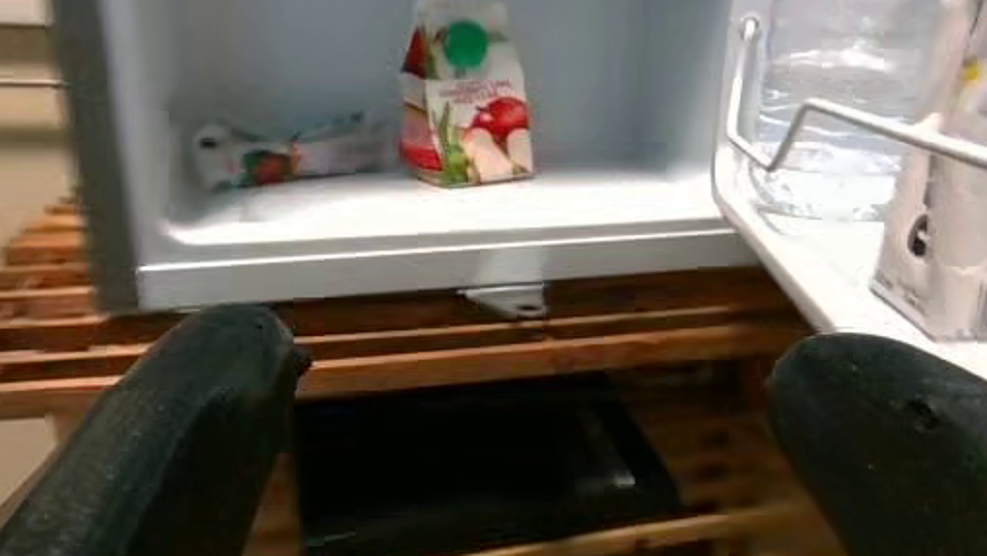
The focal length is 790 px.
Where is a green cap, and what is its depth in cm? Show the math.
Pixel: (465, 35)
Endpoints: (466, 20), (466, 69)
Size in pixels = 69 - 20 = 49 px
Physical size ~ 3.2 cm
Depth = focal length * physical size / size in pixels = 790 * 3.2 / 49 = 51.6 cm
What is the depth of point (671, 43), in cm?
57.8
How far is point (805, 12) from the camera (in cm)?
34.5
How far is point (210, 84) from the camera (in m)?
0.555
